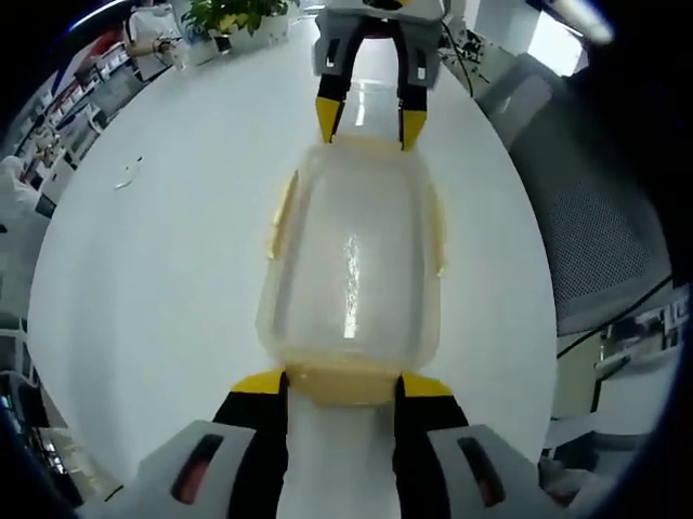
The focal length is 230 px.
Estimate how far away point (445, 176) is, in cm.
21.3
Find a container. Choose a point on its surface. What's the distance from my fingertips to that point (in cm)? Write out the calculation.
Where the fingertips would meet: at (338, 356), depth ≈ 12.4 cm
Container: at (350, 310), depth ≈ 15.0 cm
Ahead = object depth - fingertip depth = 15.0 - 12.4 = 2.6 cm
Right of the fingertips ≈ 0.7 cm
Down from the fingertips ≈ -2.2 cm
Total distance = √(ahead² + right² + down²) = √(2.6² + 0.7² + (-2.2)²) = 3.5 cm
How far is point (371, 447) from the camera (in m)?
0.131
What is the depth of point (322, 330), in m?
0.144
